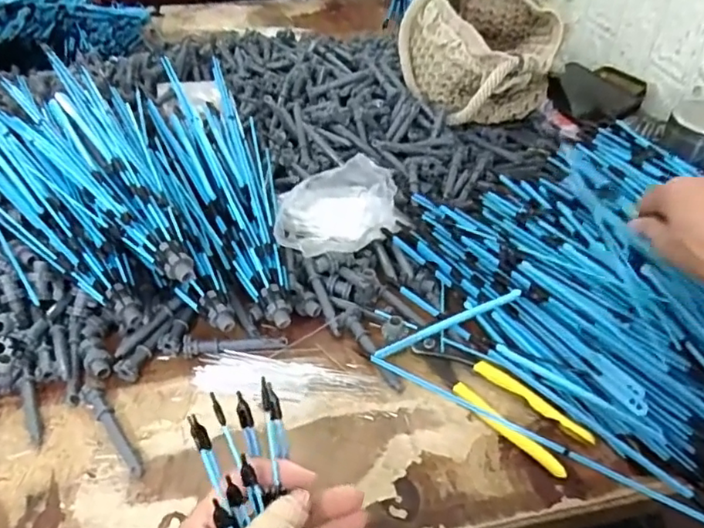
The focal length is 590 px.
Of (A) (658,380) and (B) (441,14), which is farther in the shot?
(B) (441,14)

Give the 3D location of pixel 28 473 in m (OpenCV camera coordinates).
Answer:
(-0.257, 0.166, 0.457)

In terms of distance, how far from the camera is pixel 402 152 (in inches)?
29.99

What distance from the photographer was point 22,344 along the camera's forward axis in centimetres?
52.4

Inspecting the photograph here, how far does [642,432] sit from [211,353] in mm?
373

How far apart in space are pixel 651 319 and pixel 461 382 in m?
0.167

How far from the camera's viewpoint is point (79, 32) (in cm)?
101.8

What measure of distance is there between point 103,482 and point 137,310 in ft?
0.486

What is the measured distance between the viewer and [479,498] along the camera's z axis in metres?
0.454

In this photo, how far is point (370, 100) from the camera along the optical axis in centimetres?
81.8

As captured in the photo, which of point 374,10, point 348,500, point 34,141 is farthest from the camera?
point 374,10

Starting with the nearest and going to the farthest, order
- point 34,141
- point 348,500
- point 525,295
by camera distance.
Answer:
point 348,500 → point 525,295 → point 34,141

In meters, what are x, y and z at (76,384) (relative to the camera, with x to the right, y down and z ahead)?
(-0.242, 0.106, 0.509)

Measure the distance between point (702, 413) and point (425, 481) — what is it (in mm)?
220

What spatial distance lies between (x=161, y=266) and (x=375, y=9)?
1070 mm

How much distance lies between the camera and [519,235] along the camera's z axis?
2.020 ft

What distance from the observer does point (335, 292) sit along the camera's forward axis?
60.3cm

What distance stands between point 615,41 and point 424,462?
0.745 metres

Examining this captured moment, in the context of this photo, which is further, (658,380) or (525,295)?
(525,295)

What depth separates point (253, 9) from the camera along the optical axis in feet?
4.359

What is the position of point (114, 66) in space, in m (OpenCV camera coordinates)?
(-0.360, -0.299, 0.882)

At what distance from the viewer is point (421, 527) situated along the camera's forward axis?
43.6 centimetres

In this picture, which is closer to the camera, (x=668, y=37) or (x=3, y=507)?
(x=3, y=507)
